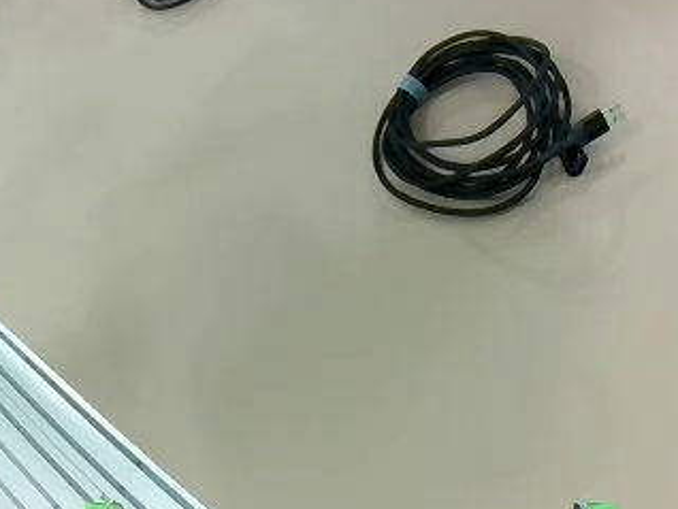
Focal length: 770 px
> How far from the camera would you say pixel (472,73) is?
Around 52.0 centimetres.
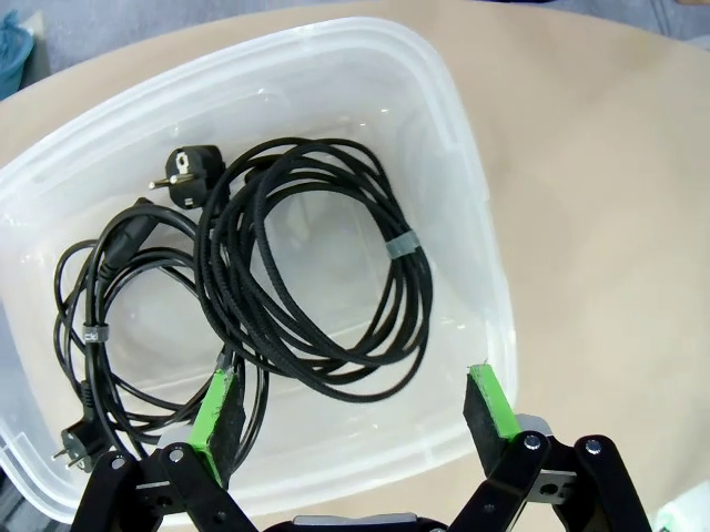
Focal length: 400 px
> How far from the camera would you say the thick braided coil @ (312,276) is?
Around 26.9 centimetres.
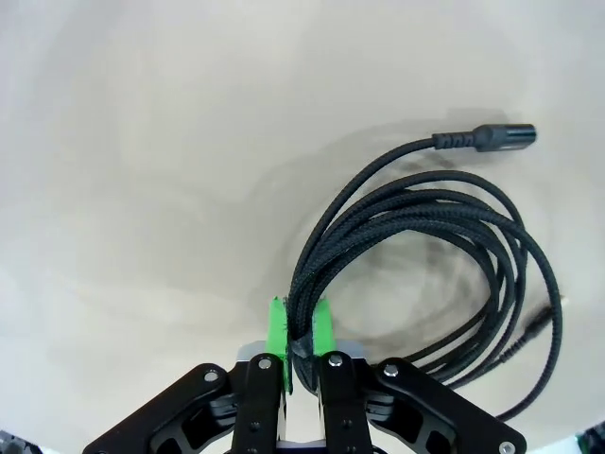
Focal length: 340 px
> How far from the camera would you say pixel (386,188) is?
Around 13.7 centimetres.
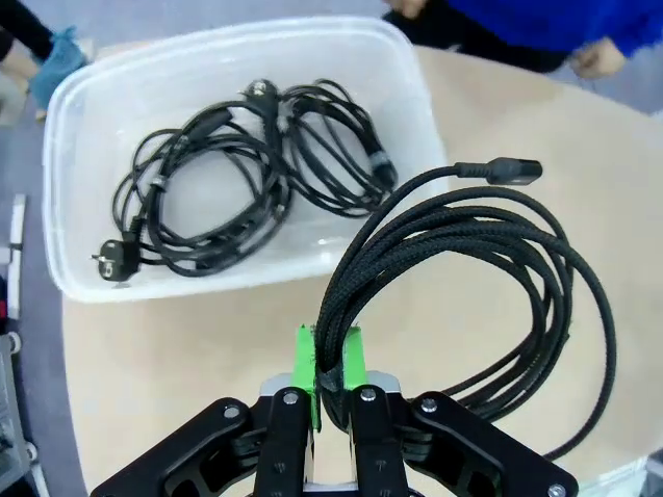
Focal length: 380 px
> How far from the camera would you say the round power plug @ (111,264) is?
Around 28.8 centimetres.
